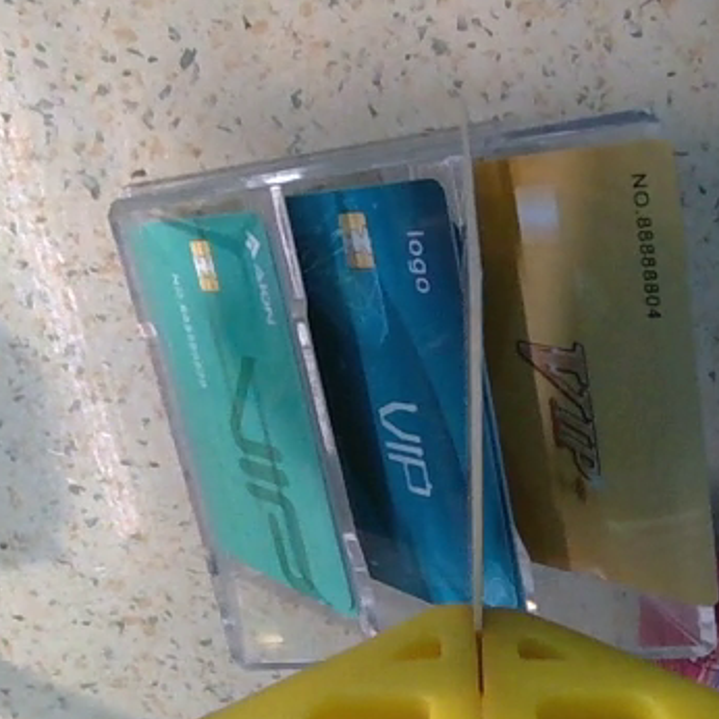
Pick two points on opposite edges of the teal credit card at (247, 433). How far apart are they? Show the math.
Actual size ≈ 8.6 cm
Endpoints: (193, 217), (286, 584)
Apparent size = sqrt((286 - 193)^2 + (584 - 217)^2) = 379 px
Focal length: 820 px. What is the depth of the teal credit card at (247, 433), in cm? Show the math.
Depth = focal length * actual size / apparent size = 820 * 8.6 / 379 = 18.6 cm
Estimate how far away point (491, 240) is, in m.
0.16
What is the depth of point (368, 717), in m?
0.07
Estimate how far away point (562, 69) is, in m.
0.19
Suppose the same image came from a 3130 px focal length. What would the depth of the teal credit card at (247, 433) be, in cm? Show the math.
Depth = focal length * actual size / apparent size = 3130 * 8.6 / 379 = 71.0 cm
